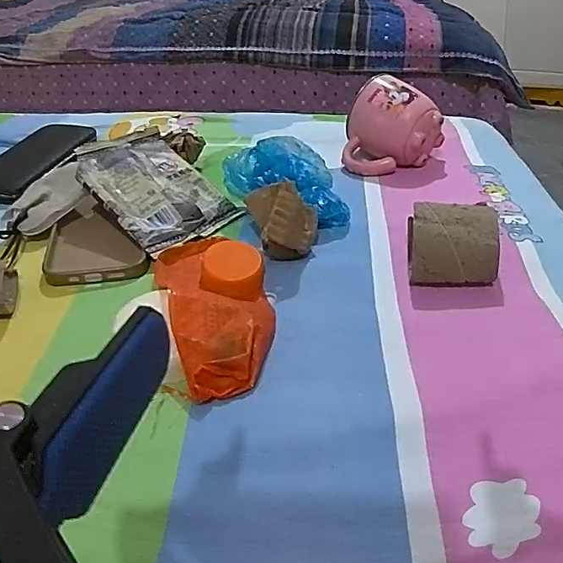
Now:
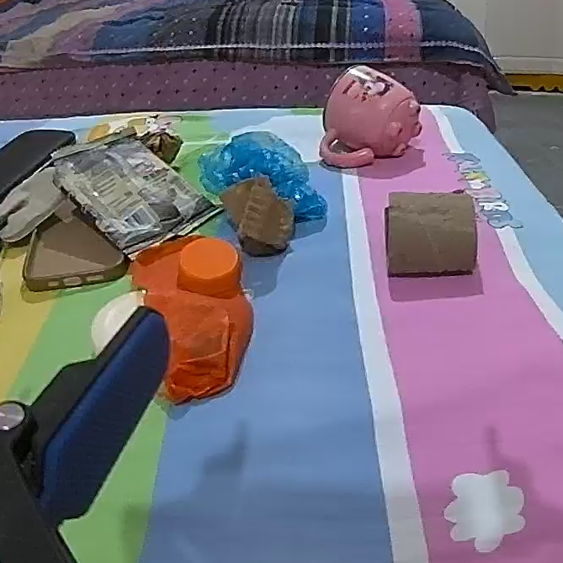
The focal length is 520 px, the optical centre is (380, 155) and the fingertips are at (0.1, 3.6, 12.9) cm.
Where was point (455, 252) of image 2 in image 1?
[477, 263]
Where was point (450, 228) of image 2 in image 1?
[473, 240]
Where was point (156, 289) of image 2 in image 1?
[179, 289]
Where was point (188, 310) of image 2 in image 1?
[213, 312]
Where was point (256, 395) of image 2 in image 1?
[277, 398]
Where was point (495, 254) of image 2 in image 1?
[515, 267]
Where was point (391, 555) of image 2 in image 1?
[410, 559]
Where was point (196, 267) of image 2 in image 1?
[220, 269]
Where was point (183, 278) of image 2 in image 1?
[207, 279]
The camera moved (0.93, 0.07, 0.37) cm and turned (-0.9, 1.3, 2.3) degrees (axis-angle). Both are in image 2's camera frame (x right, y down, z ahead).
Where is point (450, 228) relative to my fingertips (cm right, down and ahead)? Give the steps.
Same point in image 1: (473, 240)
Lens distortion: small
Without the rotation = (473, 240) rotated by (0.9, -1.3, -2.3) degrees = (464, 228)
Parallax in x = 464 - 450 = 14 px
Pixels from centre = 464 - 380 = 84 px
Depth = (focal length * move right - pixels from centre * move ahead) / parallax = (520 * 0.93 - 84 * 0.37) / 14 = (483.6 - 31.08) / 14 = 452.52 / 14 = 32.3 cm
Right of the camera = (x - centre x) * depth / focal length = (450 - 380) * 32.3 / 520 = 4.3 cm
Down from the camera = (y - centre y) * depth / focal length = (228 - 155) * 32.3 / 520 = 4.5 cm
Offset = (right, down, depth) - fingertips = (4.3, 4.5, 32.3) - (0.1, 3.6, 12.9) = (4.2, 0.9, 19.4) cm
Is that point where the fingertips would close? no
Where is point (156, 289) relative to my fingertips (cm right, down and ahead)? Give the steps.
Same point in image 1: (179, 289)
Lens distortion: too large to triangulate
Depth by eye: about 27.9 cm
Right of the camera: about -13.2 cm
Down from the camera: about 7.9 cm
Offset = (right, down, depth) - fingertips = (-13.2, 7.9, 27.9) - (0.1, 3.6, 12.9) = (-13.3, 4.3, 15.0) cm
Is that point where the fingertips would close? no
